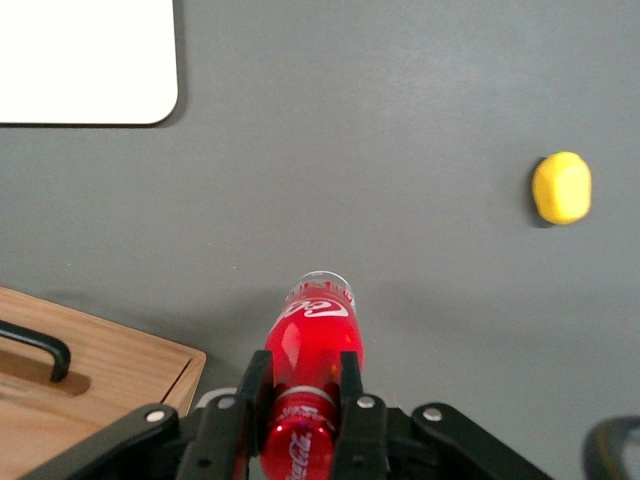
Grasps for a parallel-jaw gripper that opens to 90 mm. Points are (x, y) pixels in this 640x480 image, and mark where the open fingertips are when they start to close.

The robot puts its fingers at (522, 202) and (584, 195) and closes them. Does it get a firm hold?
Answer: Yes

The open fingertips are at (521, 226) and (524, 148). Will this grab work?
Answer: No

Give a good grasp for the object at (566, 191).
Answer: [[544, 226], [560, 148]]

